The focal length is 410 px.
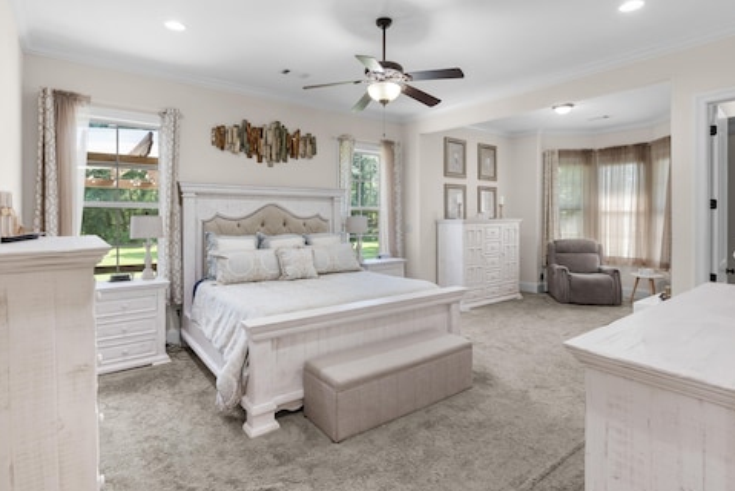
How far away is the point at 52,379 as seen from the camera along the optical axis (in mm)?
1101

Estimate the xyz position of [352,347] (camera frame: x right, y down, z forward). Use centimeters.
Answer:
(-10, 68, 285)

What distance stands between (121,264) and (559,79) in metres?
4.65

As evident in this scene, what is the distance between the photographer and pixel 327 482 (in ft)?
6.83

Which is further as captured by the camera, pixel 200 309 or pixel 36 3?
pixel 200 309

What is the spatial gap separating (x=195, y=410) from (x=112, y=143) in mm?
2683

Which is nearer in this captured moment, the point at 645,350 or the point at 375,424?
the point at 645,350

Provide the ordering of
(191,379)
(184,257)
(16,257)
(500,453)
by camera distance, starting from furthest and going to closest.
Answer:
(184,257) > (191,379) > (500,453) > (16,257)

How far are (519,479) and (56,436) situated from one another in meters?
1.96

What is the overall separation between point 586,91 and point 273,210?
3.37 meters

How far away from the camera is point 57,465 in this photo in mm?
1124

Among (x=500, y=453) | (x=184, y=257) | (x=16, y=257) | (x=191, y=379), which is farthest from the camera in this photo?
(x=184, y=257)

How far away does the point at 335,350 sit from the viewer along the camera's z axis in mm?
2793

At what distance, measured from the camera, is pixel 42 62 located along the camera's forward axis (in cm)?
338

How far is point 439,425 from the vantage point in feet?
8.52

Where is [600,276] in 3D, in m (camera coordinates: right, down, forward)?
(3.29, 0.42, 5.94)

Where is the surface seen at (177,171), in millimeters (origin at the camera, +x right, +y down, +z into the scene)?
(-1890, -749, 4054)

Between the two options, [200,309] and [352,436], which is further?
[200,309]

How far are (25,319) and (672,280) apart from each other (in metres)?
4.02

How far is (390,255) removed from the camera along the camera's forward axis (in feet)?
18.7

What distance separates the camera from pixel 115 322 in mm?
3471

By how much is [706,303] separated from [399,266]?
3.89 metres

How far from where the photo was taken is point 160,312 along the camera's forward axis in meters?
3.68
